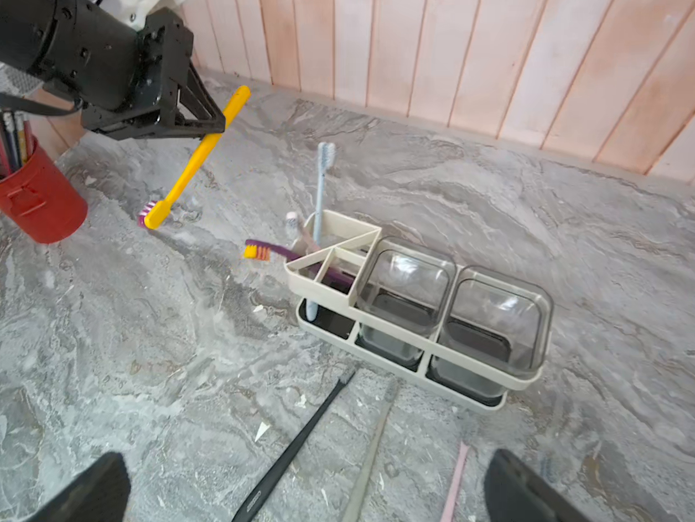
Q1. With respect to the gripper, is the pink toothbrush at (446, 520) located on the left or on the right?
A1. right

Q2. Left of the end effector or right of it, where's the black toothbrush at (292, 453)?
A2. left

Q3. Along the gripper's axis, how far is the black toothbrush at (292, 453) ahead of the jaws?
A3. about 7 inches

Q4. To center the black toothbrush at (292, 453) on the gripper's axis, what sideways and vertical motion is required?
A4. 1 inch to the left / 9 inches down

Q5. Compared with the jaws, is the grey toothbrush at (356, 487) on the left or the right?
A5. right

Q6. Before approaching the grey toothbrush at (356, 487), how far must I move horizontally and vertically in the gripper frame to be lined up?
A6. 2 inches right, 10 inches down

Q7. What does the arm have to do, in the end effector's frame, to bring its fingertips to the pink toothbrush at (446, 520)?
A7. 5 inches right, 10 inches down, 5 inches forward

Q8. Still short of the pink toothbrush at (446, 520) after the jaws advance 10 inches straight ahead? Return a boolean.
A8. false

